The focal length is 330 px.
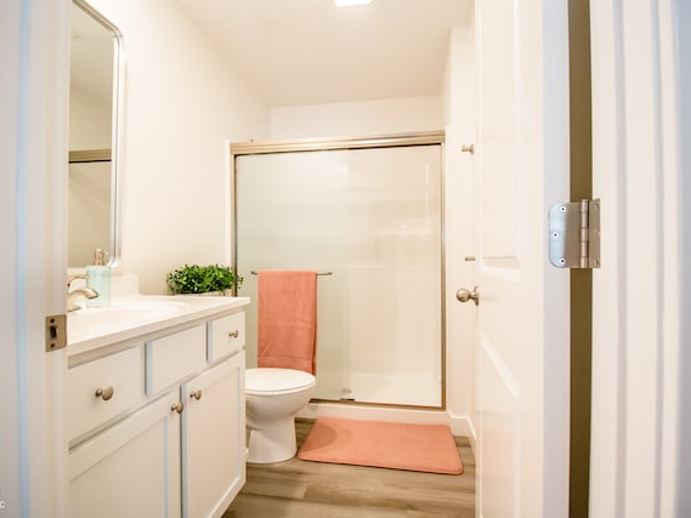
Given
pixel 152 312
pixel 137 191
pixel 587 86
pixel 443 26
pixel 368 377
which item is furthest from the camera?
pixel 368 377

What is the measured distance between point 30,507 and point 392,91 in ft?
9.85

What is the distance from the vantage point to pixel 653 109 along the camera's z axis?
329 millimetres

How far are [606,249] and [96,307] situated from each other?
55.6 inches

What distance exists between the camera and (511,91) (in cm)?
62

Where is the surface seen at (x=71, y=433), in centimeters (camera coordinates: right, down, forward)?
(-52, 33, 62)

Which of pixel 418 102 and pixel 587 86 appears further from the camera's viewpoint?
pixel 418 102

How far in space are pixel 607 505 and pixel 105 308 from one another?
1.37 meters

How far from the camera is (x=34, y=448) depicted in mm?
418

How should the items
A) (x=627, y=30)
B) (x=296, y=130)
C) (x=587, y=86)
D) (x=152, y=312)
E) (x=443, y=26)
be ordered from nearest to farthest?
(x=627, y=30)
(x=587, y=86)
(x=152, y=312)
(x=443, y=26)
(x=296, y=130)

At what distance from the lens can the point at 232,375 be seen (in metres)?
1.25

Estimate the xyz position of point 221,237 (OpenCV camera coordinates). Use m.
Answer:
(-0.86, -0.15, 2.29)

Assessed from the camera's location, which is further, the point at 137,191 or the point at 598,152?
the point at 137,191

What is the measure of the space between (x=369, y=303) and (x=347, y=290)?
339 millimetres

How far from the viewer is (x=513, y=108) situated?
0.61m

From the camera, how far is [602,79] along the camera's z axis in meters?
0.40

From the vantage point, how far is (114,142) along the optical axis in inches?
53.3

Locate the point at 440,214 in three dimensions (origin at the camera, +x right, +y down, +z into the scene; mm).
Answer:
(630, -301, 2247)

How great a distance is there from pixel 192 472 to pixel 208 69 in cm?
214

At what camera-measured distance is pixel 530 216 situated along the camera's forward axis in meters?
0.52

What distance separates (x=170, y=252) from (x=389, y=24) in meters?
1.79

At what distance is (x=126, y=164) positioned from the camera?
55.8 inches
